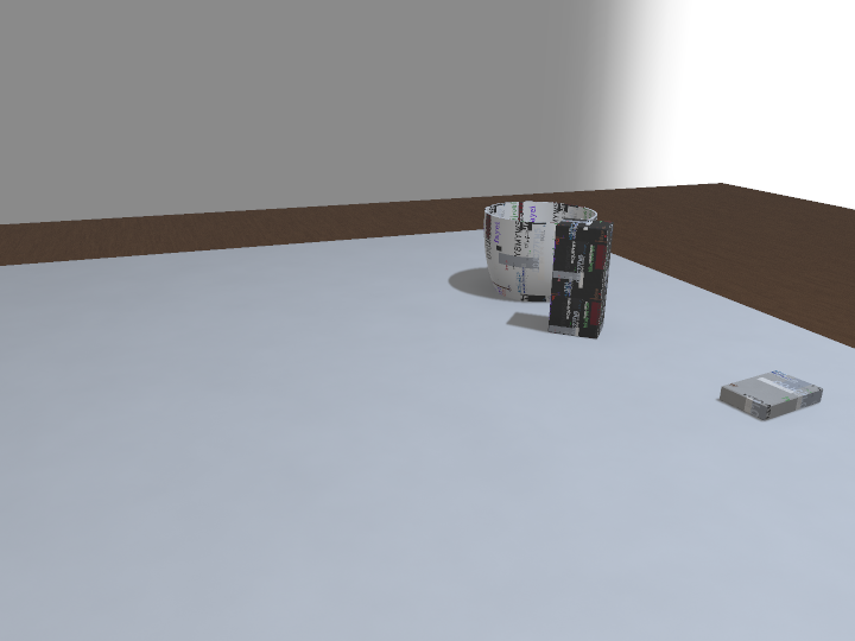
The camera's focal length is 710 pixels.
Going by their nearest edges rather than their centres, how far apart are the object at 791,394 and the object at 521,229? ~23.5 centimetres
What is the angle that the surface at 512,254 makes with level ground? ~84°
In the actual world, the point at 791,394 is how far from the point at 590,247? ~20.2 centimetres
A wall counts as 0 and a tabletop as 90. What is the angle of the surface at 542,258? ~6°
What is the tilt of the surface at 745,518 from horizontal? ~0°
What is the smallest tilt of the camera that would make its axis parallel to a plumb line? ~70°
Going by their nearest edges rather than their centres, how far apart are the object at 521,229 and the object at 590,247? ~4.3 centimetres
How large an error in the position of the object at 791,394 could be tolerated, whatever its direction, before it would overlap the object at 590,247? ~13.9 centimetres
